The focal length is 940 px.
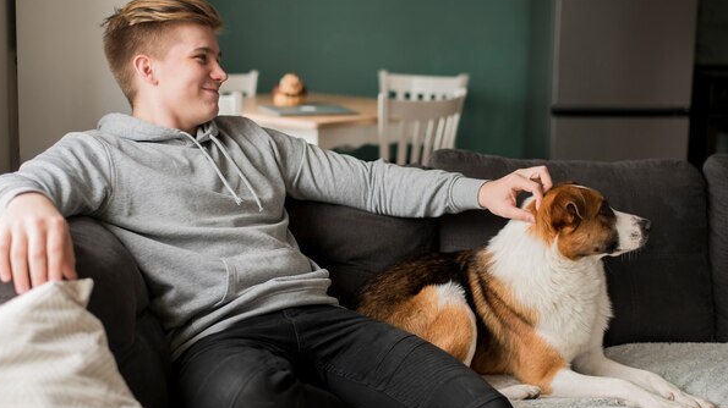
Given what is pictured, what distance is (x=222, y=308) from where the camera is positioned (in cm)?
189

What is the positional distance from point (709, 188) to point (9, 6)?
214cm

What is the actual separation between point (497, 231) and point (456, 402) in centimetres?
71

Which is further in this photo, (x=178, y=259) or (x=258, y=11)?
(x=258, y=11)

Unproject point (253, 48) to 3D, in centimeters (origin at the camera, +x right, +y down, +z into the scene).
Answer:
(-57, -81, 487)

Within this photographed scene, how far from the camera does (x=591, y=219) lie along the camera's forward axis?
81.0 inches

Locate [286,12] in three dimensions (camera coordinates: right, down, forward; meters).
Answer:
(-0.40, -0.99, 4.88)

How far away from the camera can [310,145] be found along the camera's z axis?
2.29 m

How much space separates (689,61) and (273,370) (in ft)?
11.4

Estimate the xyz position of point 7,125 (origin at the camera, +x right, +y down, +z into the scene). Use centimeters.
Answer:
(-111, -25, 295)

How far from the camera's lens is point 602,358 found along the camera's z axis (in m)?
2.16

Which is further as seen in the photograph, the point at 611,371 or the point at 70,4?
the point at 70,4

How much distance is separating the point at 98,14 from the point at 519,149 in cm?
285

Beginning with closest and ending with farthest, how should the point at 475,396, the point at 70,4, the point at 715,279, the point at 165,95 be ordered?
1. the point at 475,396
2. the point at 165,95
3. the point at 715,279
4. the point at 70,4

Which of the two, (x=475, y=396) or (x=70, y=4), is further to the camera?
(x=70, y=4)

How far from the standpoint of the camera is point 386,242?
2.29 meters

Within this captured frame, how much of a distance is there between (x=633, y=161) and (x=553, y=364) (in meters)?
0.68

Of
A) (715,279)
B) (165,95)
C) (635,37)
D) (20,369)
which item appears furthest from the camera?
(635,37)

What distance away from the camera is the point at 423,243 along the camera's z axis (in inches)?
91.9

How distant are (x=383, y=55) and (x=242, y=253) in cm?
324

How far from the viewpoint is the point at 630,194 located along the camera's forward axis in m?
2.37

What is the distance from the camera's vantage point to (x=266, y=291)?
1.93 m

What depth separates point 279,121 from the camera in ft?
12.1
